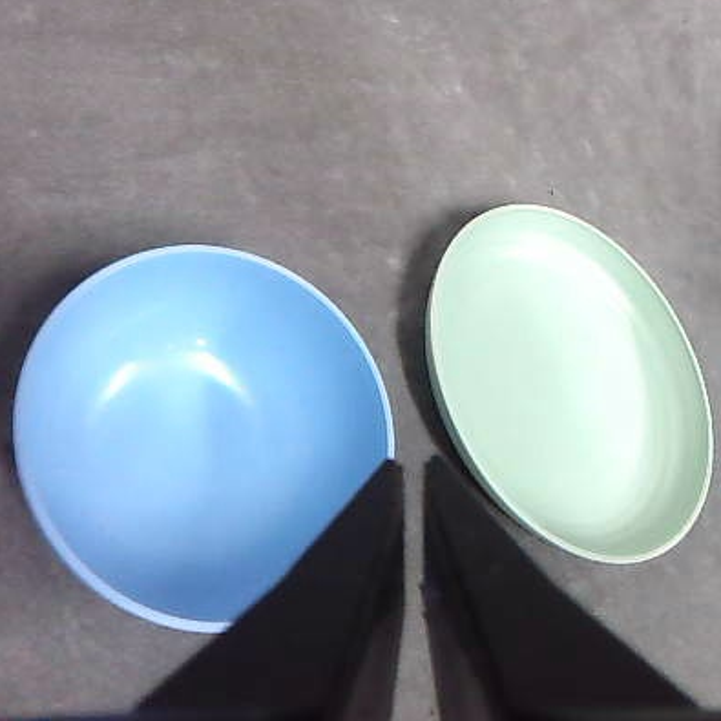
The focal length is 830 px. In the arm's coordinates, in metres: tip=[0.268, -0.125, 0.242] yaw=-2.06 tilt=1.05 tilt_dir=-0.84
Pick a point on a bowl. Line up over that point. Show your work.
Bowl: pixel (201, 415)
Where the gripper would land: (86, 691)
Offset right in the picture ≈ 0.021 m
Offset up in the picture ≈ 0.102 m
Picture right, in the arm's axes = (cos(yaw), sin(yaw)) = (cos(-2.06), sin(-2.06)) = (-0.470, -0.883)
Picture up, in the arm's axes = (-sin(yaw), cos(yaw)) = (0.883, -0.470)
Move = offset right × picture right + offset up × picture up = 0.021 × (-0.470, -0.883) + 0.102 × (0.883, -0.470) = (0.080, -0.066) m
New position = tip + move = (0.268, -0.125) + (0.080, -0.066) = (0.348, -0.191) m
Distance to move = √(0.080² + (-0.066)²) = 0.104 m
Lined up to begin with (within 0.02 m)? 0.104 ≥ 0.02, so no
